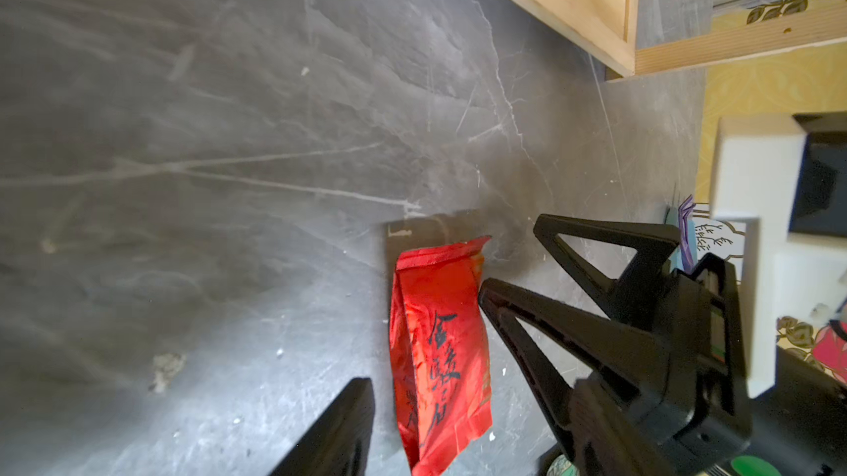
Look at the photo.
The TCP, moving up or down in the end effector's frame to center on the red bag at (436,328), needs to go 2.4 cm down.
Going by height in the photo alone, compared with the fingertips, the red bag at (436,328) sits higher.
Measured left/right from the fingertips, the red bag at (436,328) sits 1.4 cm left.
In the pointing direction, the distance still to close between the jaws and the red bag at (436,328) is 4.8 cm.
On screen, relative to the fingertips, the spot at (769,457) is lower.
